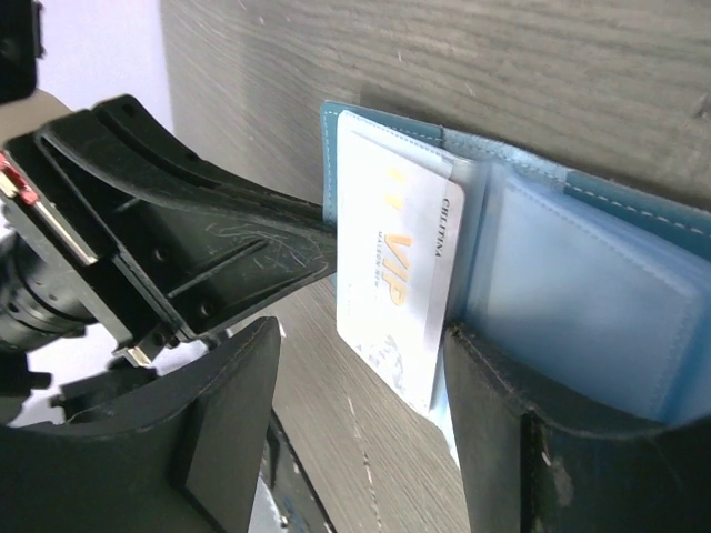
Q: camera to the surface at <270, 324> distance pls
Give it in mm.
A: 141 mm
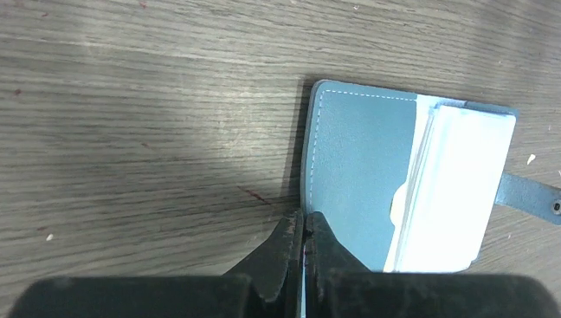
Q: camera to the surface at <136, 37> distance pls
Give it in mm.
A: 109 mm
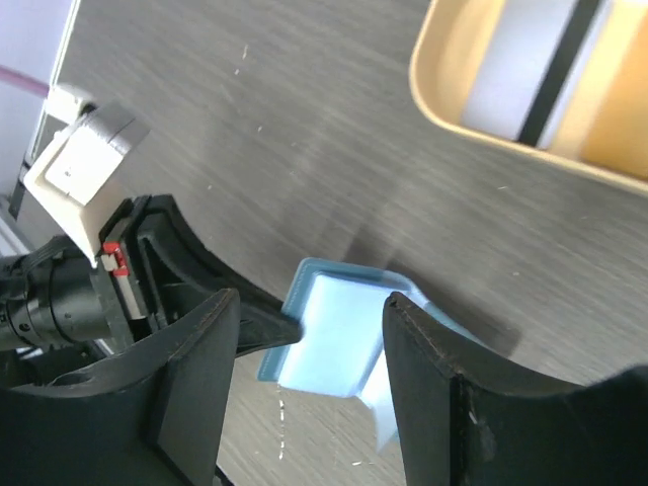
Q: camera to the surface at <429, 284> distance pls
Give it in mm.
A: 300 mm
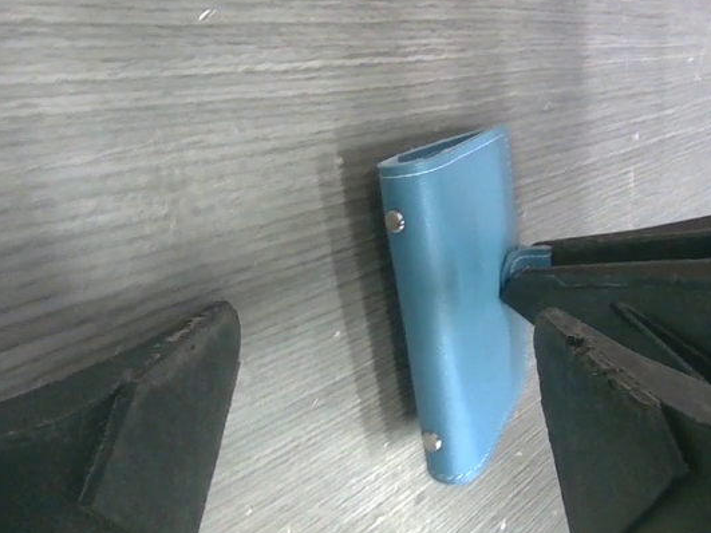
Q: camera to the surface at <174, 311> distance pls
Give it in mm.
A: 145 mm
